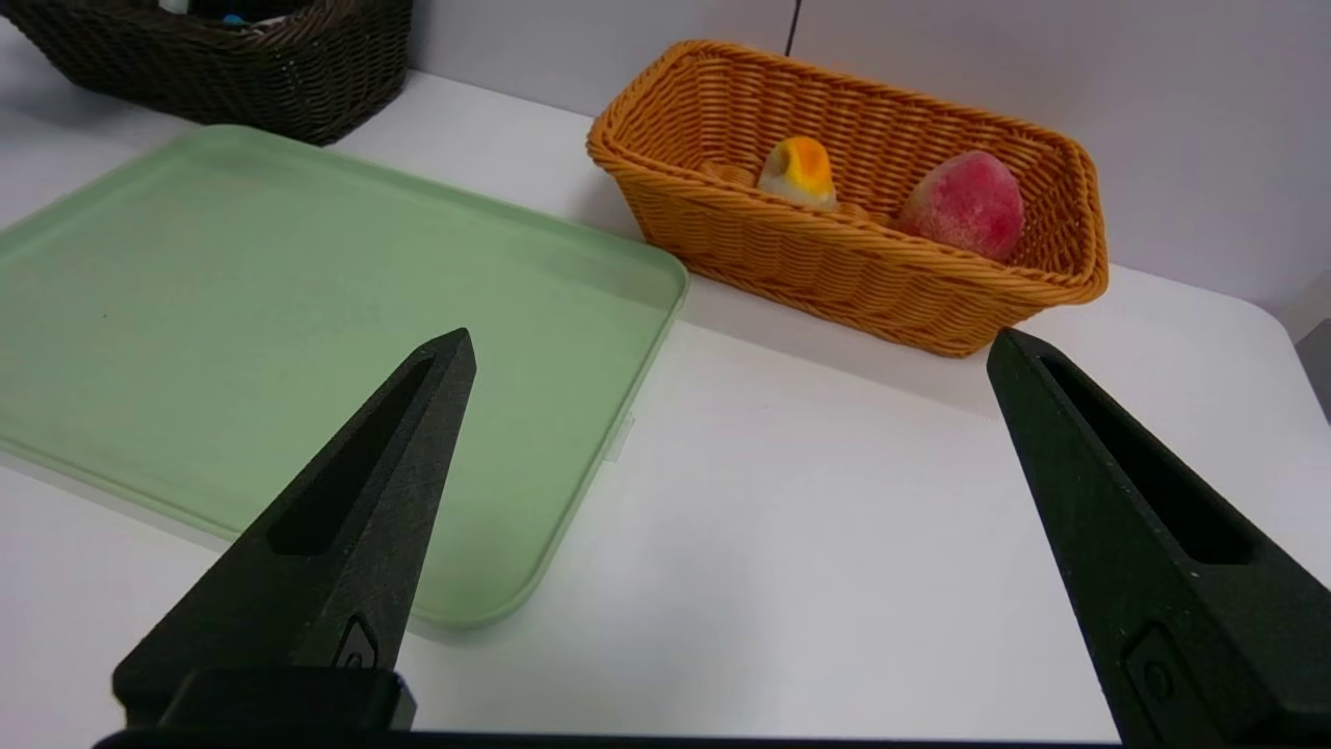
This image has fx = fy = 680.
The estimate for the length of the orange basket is 0.291 m.
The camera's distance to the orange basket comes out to 0.378 m.
